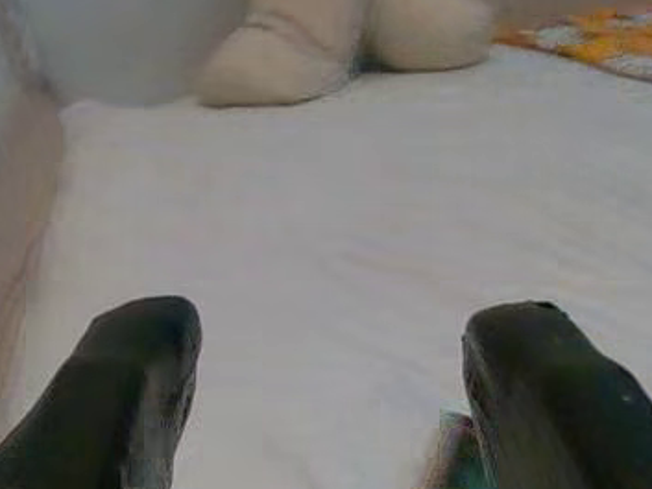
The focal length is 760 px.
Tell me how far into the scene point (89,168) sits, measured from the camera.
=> 91.6 cm
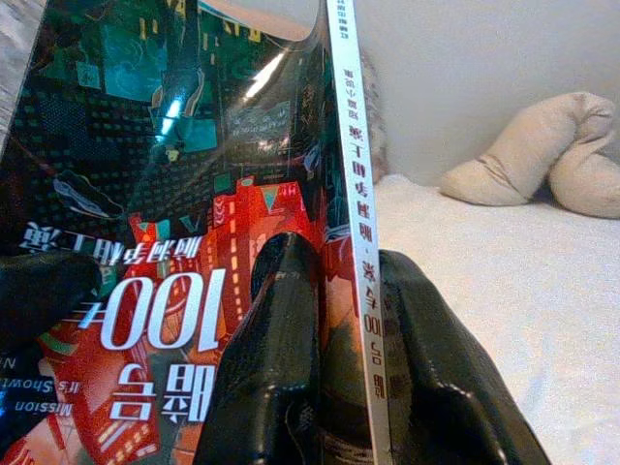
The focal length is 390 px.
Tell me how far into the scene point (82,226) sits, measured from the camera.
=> 13.5 cm
